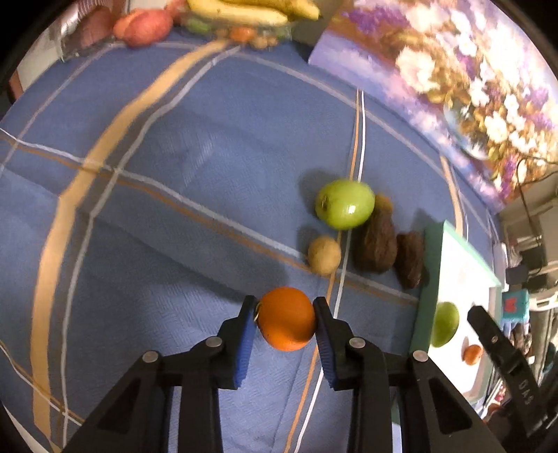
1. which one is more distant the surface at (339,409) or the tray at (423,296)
The tray at (423,296).
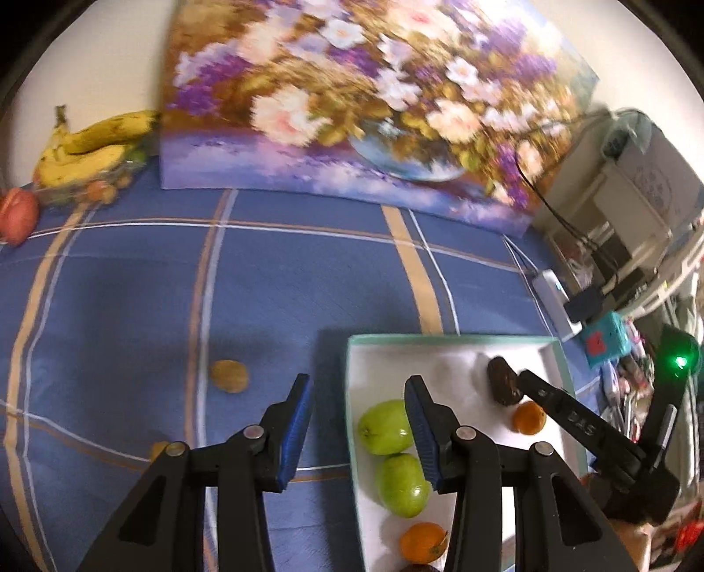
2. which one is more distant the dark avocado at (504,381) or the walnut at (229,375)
The dark avocado.
